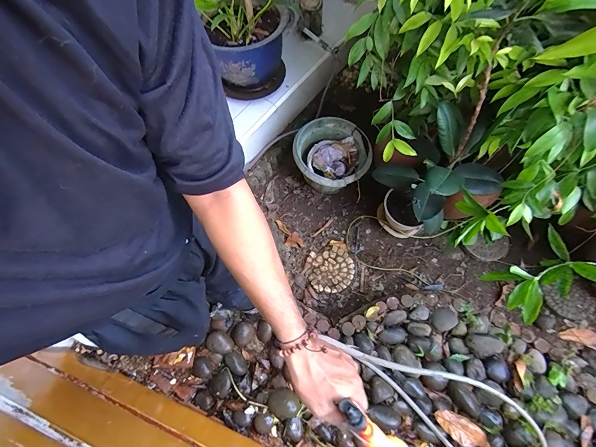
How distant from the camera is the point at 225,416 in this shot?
1.14 meters

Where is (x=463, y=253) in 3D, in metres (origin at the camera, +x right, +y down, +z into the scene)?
(0.835, 0.152, 1.479)

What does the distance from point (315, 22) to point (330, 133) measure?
64.4 cm

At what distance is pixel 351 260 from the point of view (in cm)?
146.1

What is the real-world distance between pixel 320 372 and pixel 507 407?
1153 mm

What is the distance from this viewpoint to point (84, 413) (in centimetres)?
79.1

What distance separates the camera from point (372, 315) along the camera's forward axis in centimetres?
126.3

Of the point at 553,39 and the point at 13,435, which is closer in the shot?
the point at 13,435

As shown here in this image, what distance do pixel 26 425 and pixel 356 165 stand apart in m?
1.36

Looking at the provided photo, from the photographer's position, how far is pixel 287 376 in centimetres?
117.2

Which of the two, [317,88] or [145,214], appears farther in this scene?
[317,88]

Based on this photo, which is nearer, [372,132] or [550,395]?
[550,395]

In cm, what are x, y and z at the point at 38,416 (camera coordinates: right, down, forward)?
(-58.8, 43.8, 66.5)

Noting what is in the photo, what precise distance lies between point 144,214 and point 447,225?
4.953 ft

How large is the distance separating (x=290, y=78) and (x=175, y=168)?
1.42 m

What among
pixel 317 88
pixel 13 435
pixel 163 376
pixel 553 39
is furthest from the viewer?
pixel 317 88

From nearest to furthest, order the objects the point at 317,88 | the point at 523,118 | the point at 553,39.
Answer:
the point at 553,39 < the point at 523,118 < the point at 317,88

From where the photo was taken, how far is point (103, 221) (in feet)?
0.81

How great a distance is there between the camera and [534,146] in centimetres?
80.6

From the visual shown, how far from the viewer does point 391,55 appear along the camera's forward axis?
92.5cm

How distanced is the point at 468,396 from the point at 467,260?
0.62m

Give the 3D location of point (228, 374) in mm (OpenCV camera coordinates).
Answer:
(-283, 615, 1189)

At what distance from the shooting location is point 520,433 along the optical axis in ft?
3.44
